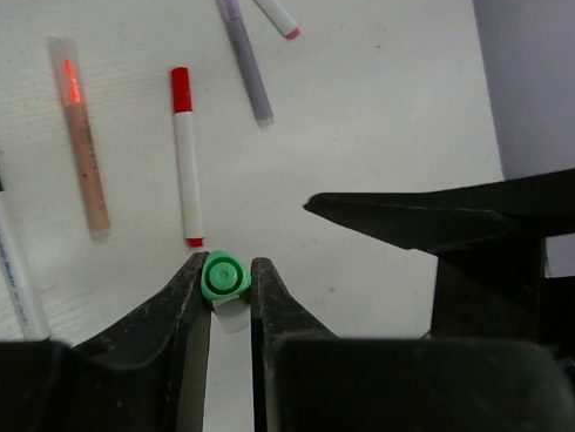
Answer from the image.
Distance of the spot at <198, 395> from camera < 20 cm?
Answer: Yes
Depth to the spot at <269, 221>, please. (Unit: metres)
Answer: 0.366
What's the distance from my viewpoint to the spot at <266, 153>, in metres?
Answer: 0.363
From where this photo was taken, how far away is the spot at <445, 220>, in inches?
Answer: 7.0
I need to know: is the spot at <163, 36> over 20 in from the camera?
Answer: No
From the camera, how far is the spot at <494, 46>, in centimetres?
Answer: 61.2
